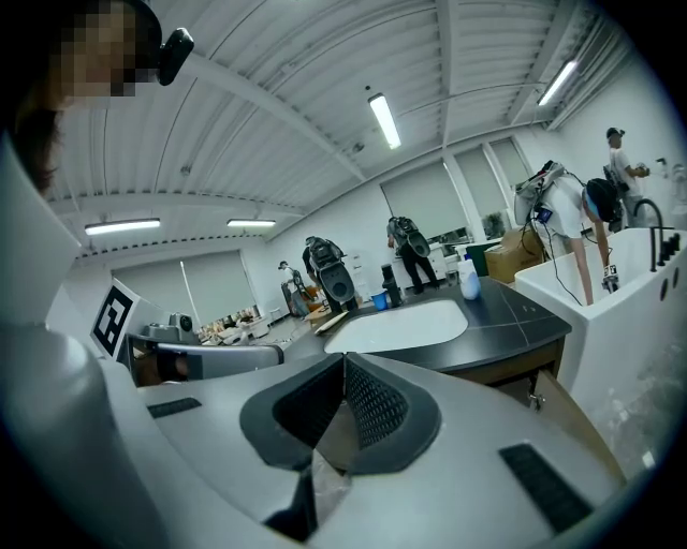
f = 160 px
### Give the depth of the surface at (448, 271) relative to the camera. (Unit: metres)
~2.750 m

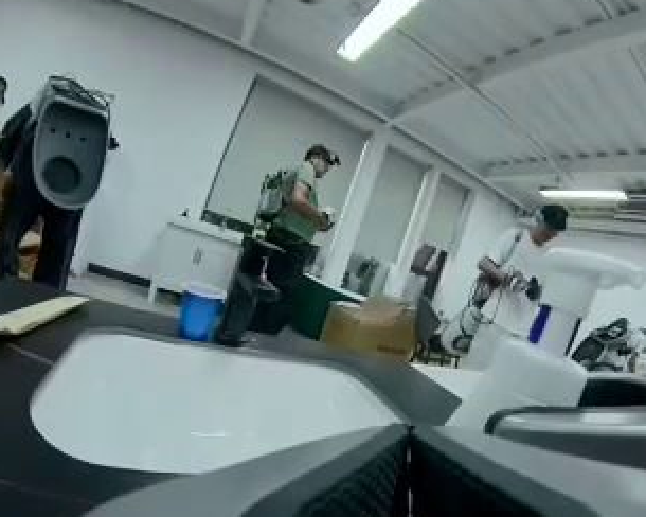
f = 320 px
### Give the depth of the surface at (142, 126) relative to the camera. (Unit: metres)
~3.111 m

